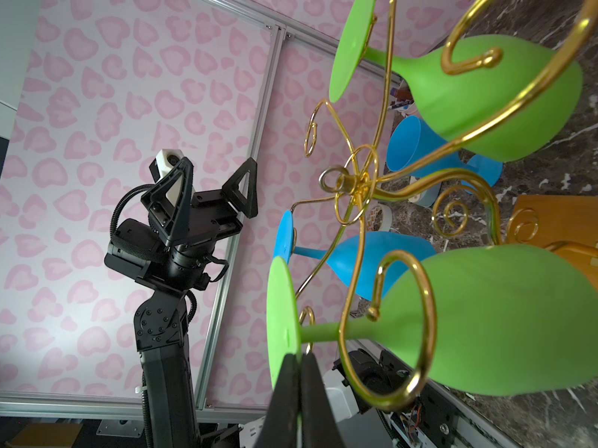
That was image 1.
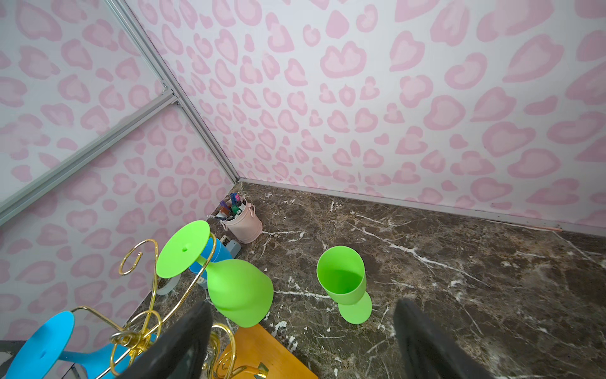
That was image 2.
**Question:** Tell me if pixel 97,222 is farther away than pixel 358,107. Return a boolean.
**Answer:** True

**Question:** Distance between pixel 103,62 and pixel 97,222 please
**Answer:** 422 mm.

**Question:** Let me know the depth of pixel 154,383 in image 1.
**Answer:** 339 mm.

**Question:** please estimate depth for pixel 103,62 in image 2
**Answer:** 588 mm.

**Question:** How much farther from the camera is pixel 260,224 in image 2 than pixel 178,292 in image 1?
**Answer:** 341 mm.

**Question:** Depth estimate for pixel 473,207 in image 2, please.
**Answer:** 543 mm.

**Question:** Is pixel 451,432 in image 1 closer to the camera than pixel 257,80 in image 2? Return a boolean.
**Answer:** True

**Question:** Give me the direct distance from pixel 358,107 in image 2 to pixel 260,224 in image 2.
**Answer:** 448 mm.

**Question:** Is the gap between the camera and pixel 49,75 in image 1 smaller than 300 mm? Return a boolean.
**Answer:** False

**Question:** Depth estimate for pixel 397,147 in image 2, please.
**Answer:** 525 mm.

